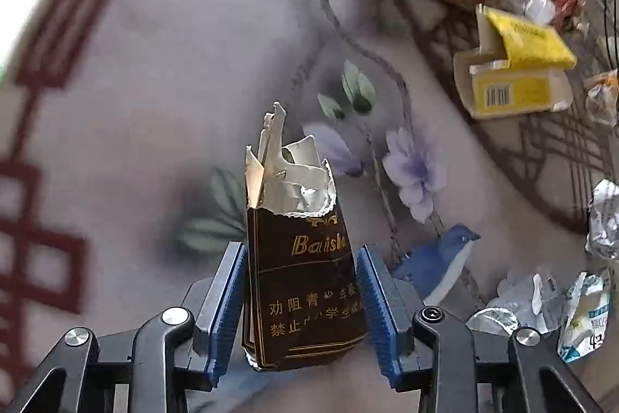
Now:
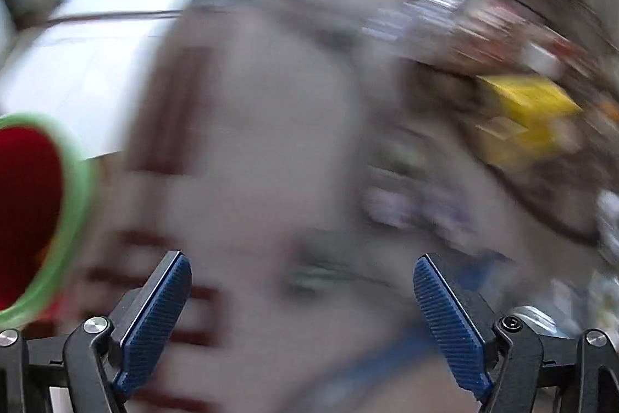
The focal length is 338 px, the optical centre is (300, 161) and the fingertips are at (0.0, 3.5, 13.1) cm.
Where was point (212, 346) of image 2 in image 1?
[65, 309]
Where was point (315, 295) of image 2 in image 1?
[200, 258]
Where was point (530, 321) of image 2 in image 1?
[488, 318]
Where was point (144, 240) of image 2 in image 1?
[9, 170]
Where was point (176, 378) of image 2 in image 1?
[30, 342]
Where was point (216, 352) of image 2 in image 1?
[69, 317]
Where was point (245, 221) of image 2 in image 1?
[126, 152]
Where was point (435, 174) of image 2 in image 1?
[395, 114]
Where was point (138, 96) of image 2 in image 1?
out of view
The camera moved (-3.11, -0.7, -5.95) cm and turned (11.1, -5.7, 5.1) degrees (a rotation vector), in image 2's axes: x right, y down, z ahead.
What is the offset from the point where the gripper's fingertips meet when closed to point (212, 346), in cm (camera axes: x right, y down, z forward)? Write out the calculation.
In image 1: (65, 309)
Lens distortion: too large to triangulate
Depth by eye: about 16.9 cm
Right of the camera: about -5.1 cm
Down from the camera: about 10.7 cm
From the fingertips = (right, down, depth) - fingertips = (-5.1, 10.7, 16.9) - (0.0, 3.5, 13.1) = (-5.1, 7.2, 3.8) cm
Between the fingers? no
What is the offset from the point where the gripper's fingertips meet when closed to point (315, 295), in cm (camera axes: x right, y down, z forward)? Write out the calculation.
In image 1: (200, 258)
Lens distortion: small
Without the rotation = (200, 258) rotated by (-11.1, 5.7, -5.1) degrees = (242, 338)
Disparity in x = 242 - 315 = -73 px
Pixels from centre = 242 - 300 = -58 px
Depth = (focal length * move right - pixels from centre * move ahead) / disparity = (338 * (-3.11) - (-58) * (-5.95)) / (-73) = (-1051.18 - 345.1) / (-73) = -1396.28 / (-73) = 19.1 cm
Right of the camera: about 0.9 cm
Down from the camera: about 8.1 cm
From the fingertips = (right, down, depth) - fingertips = (0.9, 8.1, 19.1) - (0.0, 3.5, 13.1) = (0.9, 4.6, 6.0) cm
Between the fingers? no
